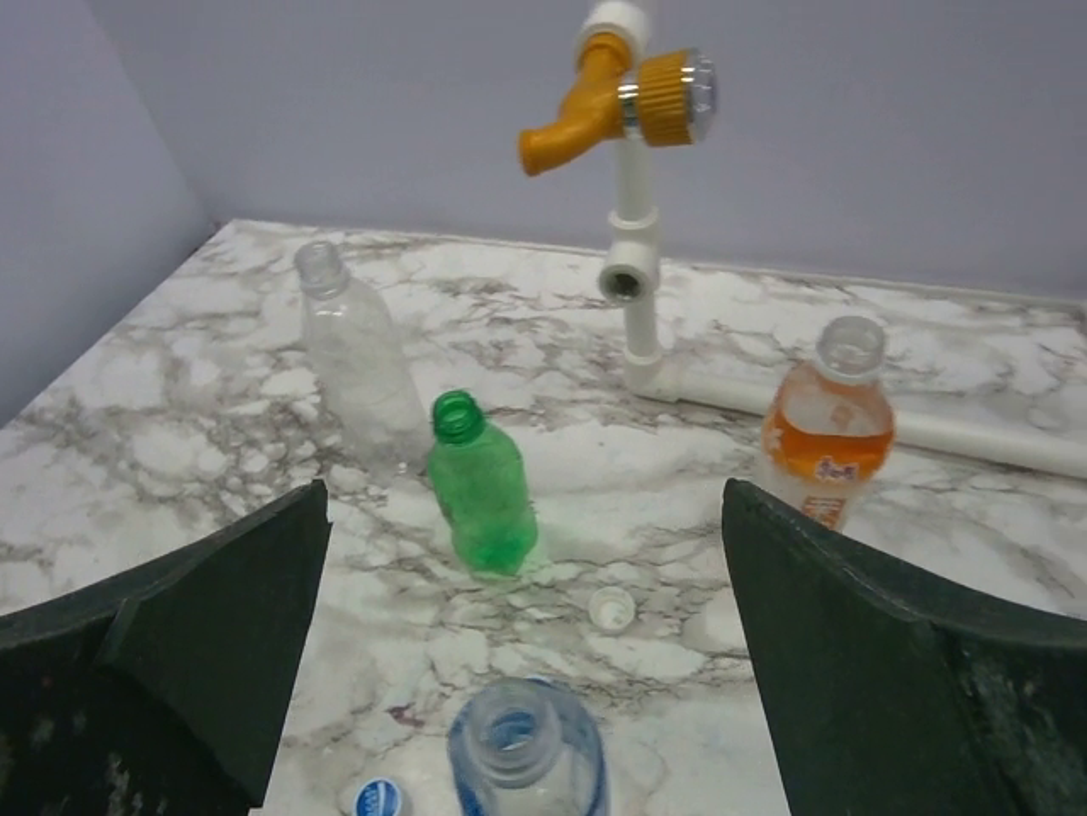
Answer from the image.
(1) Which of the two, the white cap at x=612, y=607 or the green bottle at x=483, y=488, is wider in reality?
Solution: the green bottle
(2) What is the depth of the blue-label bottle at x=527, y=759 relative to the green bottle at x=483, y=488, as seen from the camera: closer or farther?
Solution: closer
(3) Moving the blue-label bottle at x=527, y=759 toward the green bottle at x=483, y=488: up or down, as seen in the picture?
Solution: up
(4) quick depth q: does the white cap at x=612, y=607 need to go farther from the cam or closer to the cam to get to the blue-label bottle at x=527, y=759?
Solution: closer
